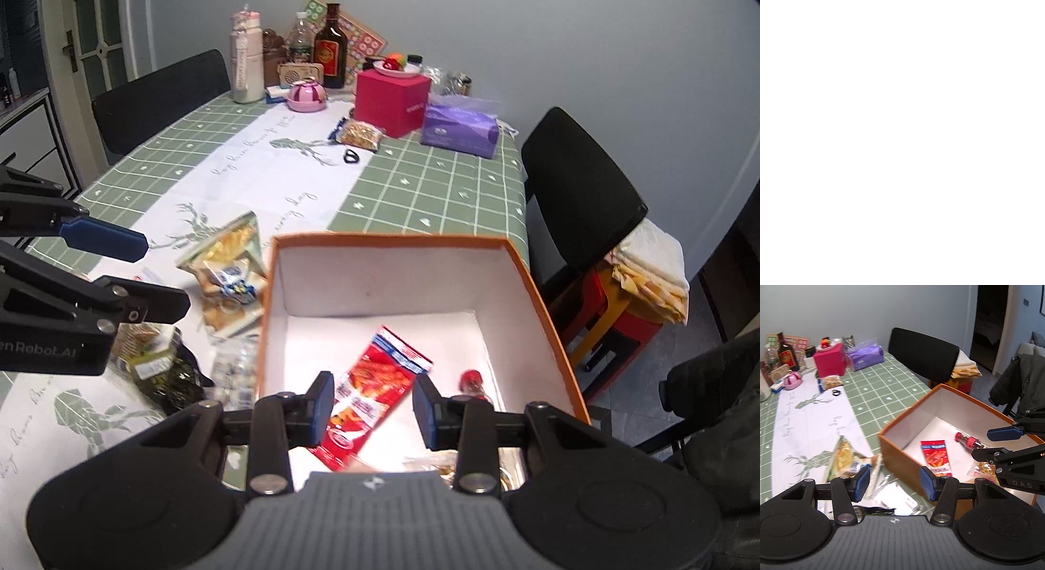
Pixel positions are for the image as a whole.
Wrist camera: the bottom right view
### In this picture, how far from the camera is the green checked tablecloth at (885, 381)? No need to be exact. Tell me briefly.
About 59 centimeters.

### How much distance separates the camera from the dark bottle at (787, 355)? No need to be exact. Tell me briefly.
About 64 centimeters.

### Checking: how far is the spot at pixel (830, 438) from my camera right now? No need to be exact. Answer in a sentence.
I'd say 41 centimeters.

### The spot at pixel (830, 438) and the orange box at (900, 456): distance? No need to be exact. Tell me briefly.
Roughly 24 centimeters in a straight line.

